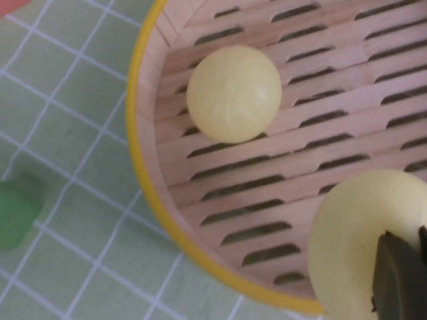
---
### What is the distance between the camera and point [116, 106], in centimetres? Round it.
The camera is 31 centimetres from point [116, 106].

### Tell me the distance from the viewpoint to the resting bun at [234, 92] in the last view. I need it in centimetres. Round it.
Around 22 centimetres.

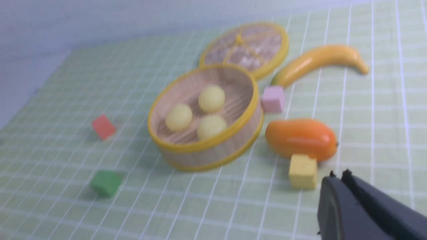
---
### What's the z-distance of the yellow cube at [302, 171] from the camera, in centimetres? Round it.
42 centimetres, roughly.

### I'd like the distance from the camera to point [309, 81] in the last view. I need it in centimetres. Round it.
Roughly 57 centimetres from the viewpoint.

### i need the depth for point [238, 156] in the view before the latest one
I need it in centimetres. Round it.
Depth: 25 centimetres.

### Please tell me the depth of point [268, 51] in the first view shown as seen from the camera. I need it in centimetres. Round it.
Approximately 26 centimetres.

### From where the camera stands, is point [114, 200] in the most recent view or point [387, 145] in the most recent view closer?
Pretty sure it's point [387, 145] in the most recent view.

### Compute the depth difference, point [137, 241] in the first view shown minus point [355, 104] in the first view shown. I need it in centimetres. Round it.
Roughly 4 centimetres farther from the camera.

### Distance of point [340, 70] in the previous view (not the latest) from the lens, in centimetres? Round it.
Depth: 25 centimetres.

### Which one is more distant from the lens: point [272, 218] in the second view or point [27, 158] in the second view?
The more distant is point [27, 158] in the second view.

